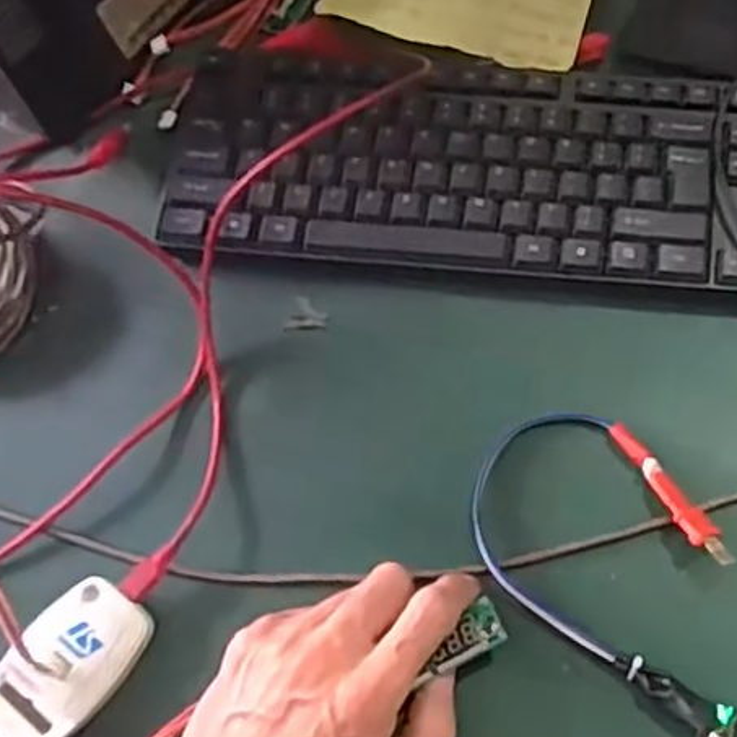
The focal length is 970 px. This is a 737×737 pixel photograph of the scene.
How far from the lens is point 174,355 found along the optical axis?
1.786 feet

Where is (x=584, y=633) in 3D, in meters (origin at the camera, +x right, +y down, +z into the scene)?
(0.097, 0.120, 0.425)

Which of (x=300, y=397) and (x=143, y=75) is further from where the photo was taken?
(x=143, y=75)

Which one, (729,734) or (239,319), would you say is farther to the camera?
(239,319)

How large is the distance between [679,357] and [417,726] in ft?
0.692

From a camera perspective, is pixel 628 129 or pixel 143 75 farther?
pixel 143 75

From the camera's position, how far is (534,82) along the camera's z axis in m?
0.523

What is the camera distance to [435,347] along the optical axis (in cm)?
49.4

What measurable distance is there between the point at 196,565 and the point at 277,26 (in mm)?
315

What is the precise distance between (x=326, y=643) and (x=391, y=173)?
24.5 cm

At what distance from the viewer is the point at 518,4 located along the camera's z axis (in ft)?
1.814

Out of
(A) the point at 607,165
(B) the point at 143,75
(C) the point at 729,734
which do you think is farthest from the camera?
(B) the point at 143,75

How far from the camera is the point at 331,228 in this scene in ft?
1.692

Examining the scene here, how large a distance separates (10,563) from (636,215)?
1.135ft

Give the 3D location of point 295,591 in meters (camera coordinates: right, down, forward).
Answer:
(-0.033, 0.105, 0.470)

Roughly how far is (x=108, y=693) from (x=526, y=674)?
0.190 m

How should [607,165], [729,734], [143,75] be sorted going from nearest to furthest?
1. [729,734]
2. [607,165]
3. [143,75]

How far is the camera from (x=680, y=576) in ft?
1.413

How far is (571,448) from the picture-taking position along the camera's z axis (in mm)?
462

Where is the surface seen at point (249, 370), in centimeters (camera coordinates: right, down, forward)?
(-5.8, 0.1, 51.4)

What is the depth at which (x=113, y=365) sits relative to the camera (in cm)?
54.8

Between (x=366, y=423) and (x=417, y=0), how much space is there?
0.255 meters

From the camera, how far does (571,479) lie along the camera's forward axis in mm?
459
